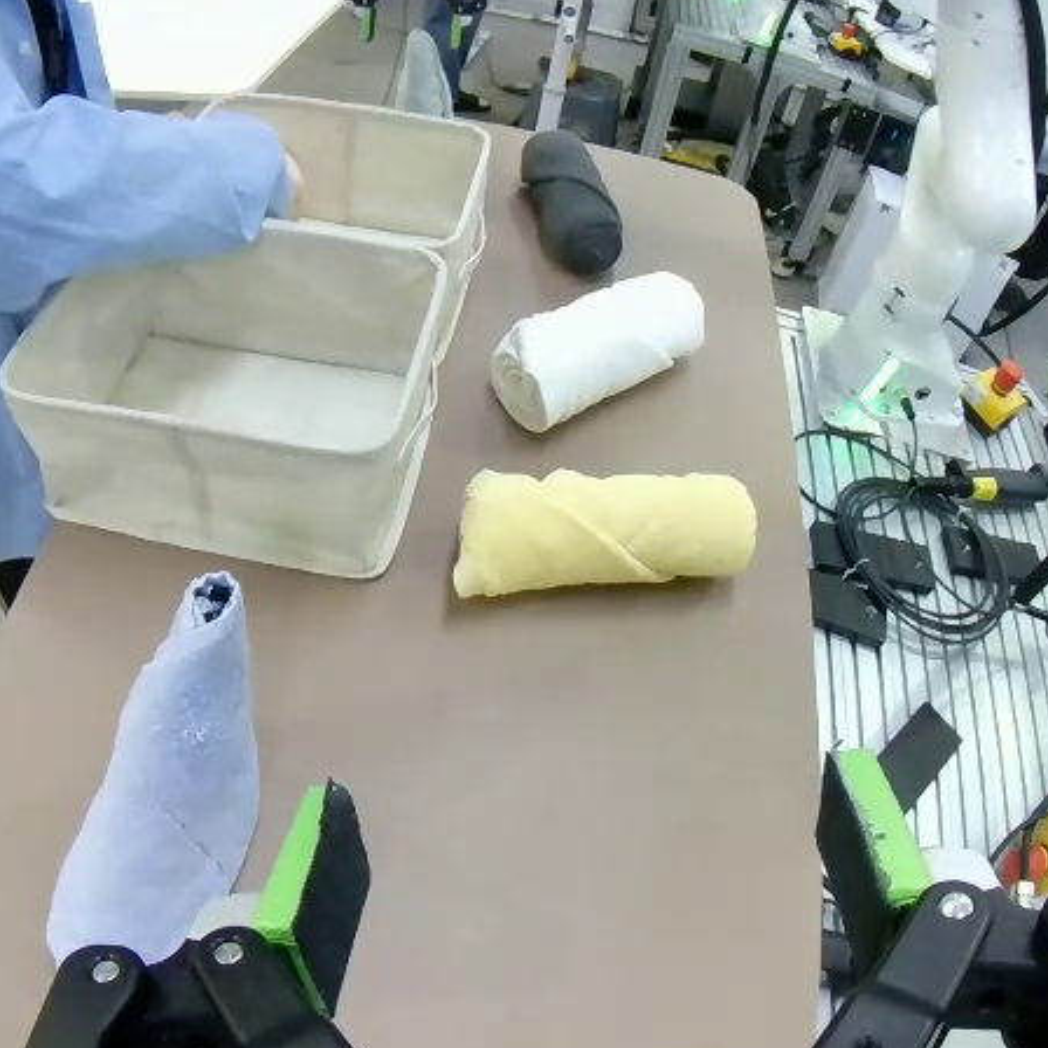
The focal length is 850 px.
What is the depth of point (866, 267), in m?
2.201
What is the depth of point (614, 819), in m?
0.530
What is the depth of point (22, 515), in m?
0.724
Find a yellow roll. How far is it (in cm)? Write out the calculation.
Location: (567, 529)
Endpoints: (462, 534), (754, 534)
Apparent size = 754 − 462 = 292 px
True size ≈ 21.4 cm
Depth = focal length × true size ÷ apparent size = 850 × 21.4 ÷ 292 = 62.3 cm
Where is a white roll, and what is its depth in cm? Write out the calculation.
Location: (567, 359)
Endpoints: (575, 301), (621, 391)
Apparent size = √((621 − 575)² + (391 − 301)²) = 101 px
True size ≈ 8.7 cm
Depth = focal length × true size ÷ apparent size = 850 × 8.7 ÷ 101 = 73.2 cm
